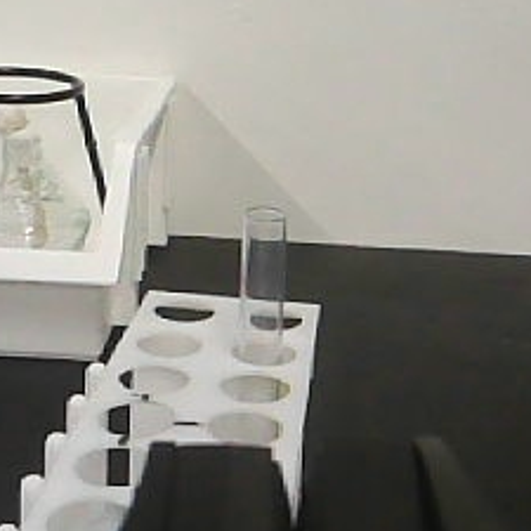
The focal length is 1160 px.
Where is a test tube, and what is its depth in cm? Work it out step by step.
Pixel: (260, 265)
Endpoints: (257, 364), (265, 206)
Span in the image = sqrt((265 - 257)^2 + (364 - 206)^2) = 158 px
True span ≈ 5.6 cm
Distance = focal length * true span / span in the image = 1160 * 5.6 / 158 = 41.1 cm
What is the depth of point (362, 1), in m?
0.77
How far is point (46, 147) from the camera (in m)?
0.68
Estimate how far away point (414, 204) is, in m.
0.81
